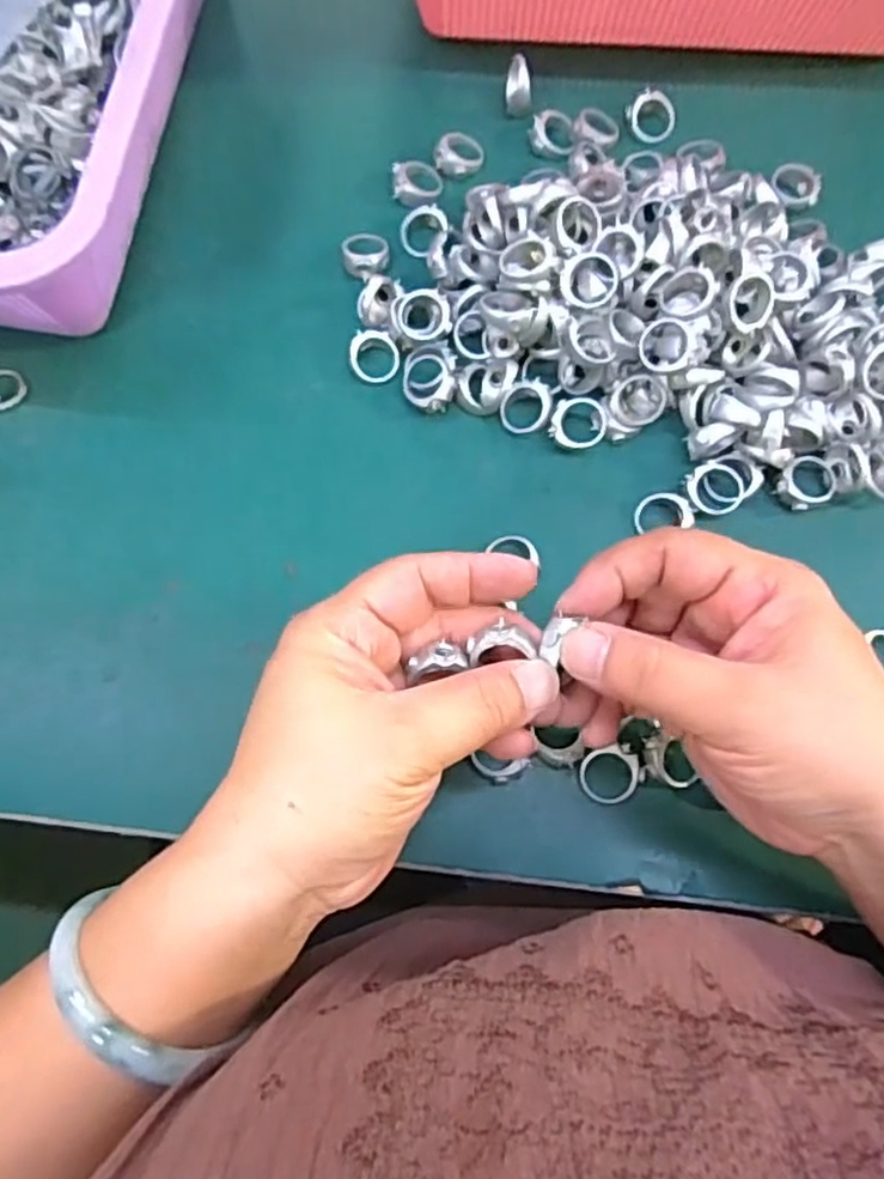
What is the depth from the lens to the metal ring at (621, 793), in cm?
29.3
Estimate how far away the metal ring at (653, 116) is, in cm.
37.7
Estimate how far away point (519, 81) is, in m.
0.367
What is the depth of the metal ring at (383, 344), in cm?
33.9
